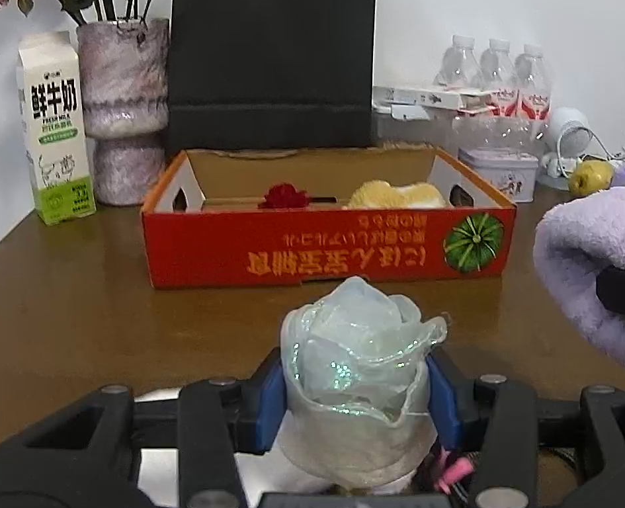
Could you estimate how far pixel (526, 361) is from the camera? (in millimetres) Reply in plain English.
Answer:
The distance from the camera to pixel (526, 361) is 327 millimetres.
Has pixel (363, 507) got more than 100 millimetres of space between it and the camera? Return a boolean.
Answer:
false
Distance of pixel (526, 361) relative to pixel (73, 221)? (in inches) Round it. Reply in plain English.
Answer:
The distance separating pixel (73, 221) and pixel (526, 361) is roughly 21 inches.
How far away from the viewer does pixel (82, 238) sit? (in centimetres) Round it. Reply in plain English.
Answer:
Pixel (82, 238) sits 52 centimetres from the camera.
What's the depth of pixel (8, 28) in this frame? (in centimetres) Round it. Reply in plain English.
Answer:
Looking through the camera, pixel (8, 28) is about 60 centimetres away.
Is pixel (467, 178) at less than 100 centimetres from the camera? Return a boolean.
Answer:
true
